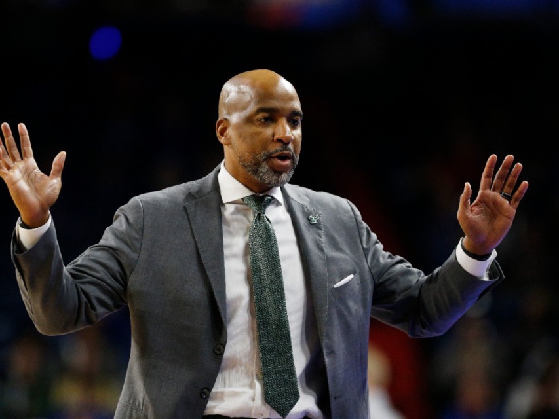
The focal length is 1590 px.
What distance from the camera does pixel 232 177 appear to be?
5.44 meters

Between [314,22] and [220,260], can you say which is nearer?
[220,260]

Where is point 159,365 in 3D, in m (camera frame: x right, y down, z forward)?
(-0.36, 0.47, 4.76)

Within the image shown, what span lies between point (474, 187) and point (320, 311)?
9589 mm

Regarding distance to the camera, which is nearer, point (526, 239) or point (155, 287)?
point (155, 287)

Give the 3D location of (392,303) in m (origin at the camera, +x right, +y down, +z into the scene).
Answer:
(0.40, 0.33, 5.54)

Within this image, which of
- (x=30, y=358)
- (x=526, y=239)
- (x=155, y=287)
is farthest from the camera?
(x=526, y=239)

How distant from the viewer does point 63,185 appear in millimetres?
14454

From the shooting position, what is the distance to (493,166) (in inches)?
207

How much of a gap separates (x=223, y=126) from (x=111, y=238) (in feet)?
2.66

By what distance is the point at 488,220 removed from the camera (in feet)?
17.2

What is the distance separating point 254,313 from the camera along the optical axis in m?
4.95

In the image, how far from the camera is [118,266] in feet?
16.0

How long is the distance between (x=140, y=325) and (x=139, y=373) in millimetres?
150

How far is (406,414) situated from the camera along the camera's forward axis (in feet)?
41.0

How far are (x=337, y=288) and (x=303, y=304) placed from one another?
0.13 m

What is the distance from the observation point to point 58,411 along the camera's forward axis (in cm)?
1105

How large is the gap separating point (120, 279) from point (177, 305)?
0.66ft

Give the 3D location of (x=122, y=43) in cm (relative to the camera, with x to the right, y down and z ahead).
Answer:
(-154, -162, 1549)

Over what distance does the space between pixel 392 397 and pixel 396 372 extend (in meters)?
0.43

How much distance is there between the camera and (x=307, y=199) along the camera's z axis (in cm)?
559

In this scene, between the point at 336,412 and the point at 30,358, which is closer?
the point at 336,412

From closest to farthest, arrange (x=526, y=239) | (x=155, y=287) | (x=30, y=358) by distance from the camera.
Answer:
(x=155, y=287) < (x=30, y=358) < (x=526, y=239)
